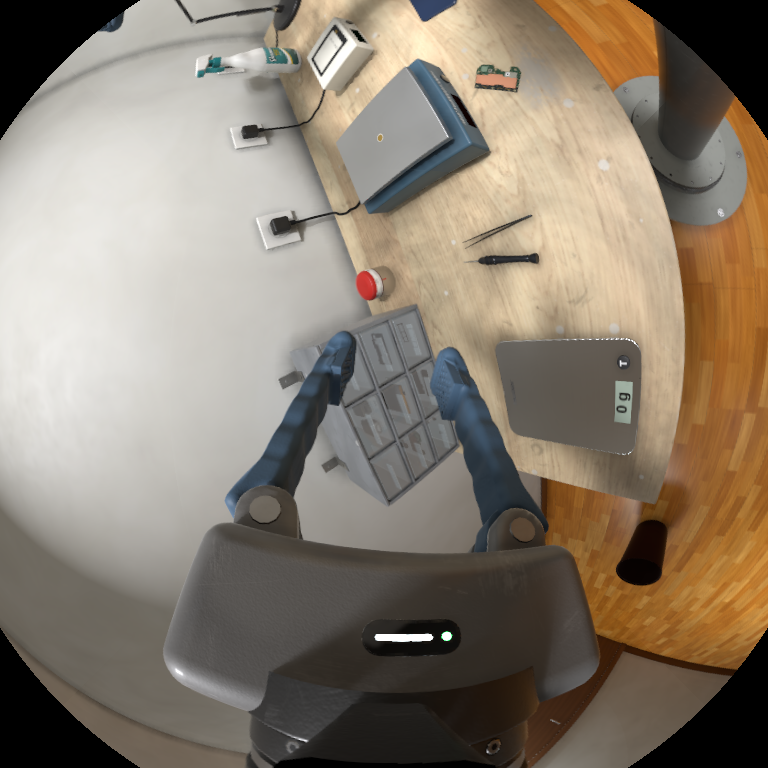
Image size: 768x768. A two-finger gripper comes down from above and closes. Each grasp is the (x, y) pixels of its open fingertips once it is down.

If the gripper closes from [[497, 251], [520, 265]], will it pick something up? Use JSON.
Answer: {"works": false, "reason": "slips"}

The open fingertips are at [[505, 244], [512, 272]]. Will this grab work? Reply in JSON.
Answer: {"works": true}

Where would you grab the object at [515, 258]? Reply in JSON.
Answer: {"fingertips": [[505, 246], [509, 270]]}

